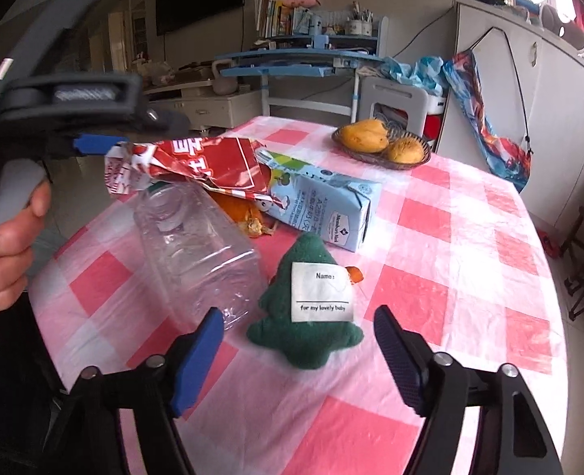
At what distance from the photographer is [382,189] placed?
0.269 metres

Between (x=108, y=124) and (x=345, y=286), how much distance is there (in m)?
0.146

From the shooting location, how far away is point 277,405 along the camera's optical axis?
4.32 inches

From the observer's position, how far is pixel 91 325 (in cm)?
13.5

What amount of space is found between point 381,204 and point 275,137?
218 mm

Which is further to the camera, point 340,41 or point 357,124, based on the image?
point 340,41

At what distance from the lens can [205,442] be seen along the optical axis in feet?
0.297

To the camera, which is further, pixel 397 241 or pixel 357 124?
pixel 357 124

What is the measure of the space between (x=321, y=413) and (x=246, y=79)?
180.1 cm

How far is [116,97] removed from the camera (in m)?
0.079

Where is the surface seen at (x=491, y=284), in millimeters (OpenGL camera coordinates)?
(169, -38, -160)

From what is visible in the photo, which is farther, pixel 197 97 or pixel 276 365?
pixel 197 97

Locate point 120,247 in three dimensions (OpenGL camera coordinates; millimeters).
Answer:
(-164, -8, -198)

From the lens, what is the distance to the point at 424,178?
0.947 ft

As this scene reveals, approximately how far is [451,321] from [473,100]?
1.083 m

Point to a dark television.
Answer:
(199, 1)

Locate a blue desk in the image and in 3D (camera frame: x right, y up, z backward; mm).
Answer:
[299, 61], at (25, 782, -914)

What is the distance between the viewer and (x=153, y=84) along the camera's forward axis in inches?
68.43

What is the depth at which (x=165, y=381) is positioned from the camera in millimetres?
62
